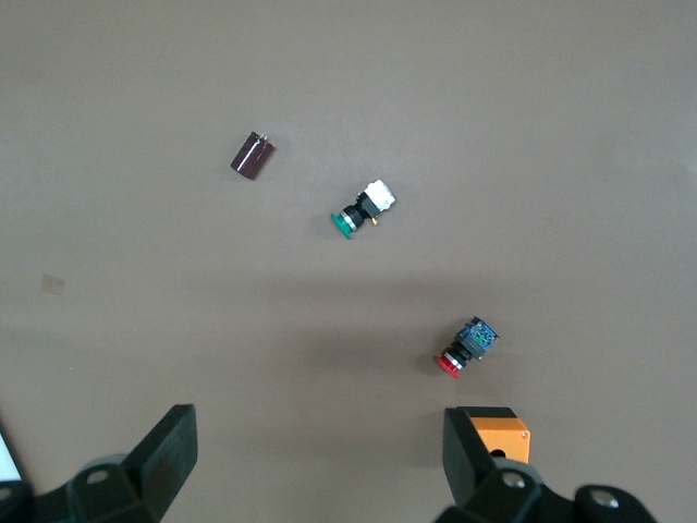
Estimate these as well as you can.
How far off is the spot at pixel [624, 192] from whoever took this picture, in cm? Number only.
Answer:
53
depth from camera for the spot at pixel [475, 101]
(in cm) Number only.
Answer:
52
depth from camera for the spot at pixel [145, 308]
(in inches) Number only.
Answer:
22
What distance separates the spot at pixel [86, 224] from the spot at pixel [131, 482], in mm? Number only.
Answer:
531
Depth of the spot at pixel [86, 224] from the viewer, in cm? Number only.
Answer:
55
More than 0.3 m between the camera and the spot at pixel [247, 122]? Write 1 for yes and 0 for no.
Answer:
1
